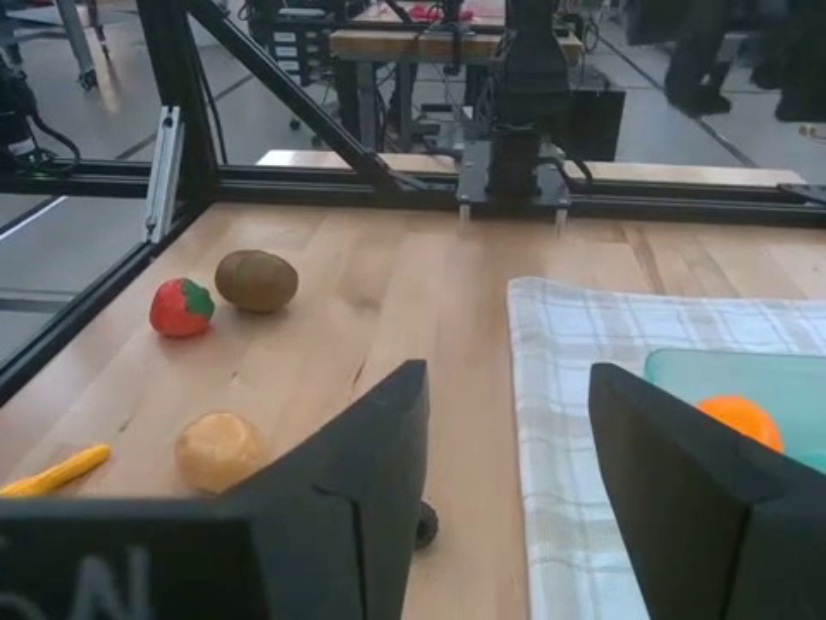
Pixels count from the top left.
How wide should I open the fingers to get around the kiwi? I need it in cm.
6.3 cm
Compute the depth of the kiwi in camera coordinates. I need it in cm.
43.8 cm
